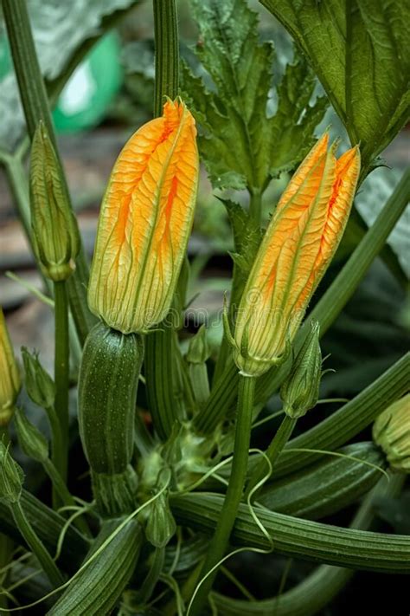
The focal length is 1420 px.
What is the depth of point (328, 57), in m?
0.747
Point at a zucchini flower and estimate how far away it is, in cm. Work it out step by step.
Position in the image: (294, 255)
Edge pixels: (246, 372), (334, 145)
Apparent size = √((334 - 246)² + (372 - 145)²) = 243 px
Actual size ≈ 12.2 cm
Depth = focal length · actual size / apparent size = 1420 · 12.2 / 243 = 71.3 cm
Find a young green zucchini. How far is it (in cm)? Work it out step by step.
Position in the image: (110, 413)
Edge pixels: (106, 327), (112, 515)
Apparent size = √((112 - 106)² + (515 - 327)²) = 188 px
Actual size ≈ 10.4 cm
Depth = focal length · actual size / apparent size = 1420 · 10.4 / 188 = 78.6 cm
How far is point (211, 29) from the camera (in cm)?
87.0
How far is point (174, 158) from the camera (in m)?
0.702
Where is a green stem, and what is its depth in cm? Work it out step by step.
Position in the image: (61, 371)
Edge pixels: (61, 281), (65, 480)
Apparent size = √((65 - 61)² + (480 - 281)²) = 199 px
Actual size ≈ 11.6 cm
Depth = focal length · actual size / apparent size = 1420 · 11.6 / 199 = 82.8 cm
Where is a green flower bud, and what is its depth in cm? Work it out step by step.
Position in the image: (51, 211)
Edge pixels: (39, 123), (61, 279)
Apparent size = √((61 - 39)² + (279 - 123)²) = 158 px
Actual size ≈ 8.8 cm
Depth = focal length · actual size / apparent size = 1420 · 8.8 / 158 = 79.1 cm
